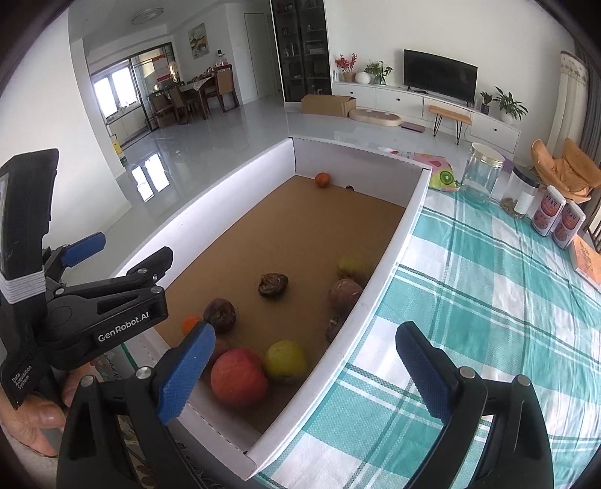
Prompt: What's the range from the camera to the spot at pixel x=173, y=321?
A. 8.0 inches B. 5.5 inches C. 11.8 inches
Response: C.

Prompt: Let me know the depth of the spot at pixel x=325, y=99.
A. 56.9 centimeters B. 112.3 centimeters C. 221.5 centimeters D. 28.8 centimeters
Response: C.

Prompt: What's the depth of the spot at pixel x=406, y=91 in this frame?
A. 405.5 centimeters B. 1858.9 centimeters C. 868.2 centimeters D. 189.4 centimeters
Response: D.

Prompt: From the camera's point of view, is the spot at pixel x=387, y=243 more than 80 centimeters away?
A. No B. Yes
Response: A.

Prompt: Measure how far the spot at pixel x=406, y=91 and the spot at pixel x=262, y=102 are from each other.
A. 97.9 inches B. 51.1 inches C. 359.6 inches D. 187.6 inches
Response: A.

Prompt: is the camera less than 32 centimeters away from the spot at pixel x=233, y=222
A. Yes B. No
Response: B.

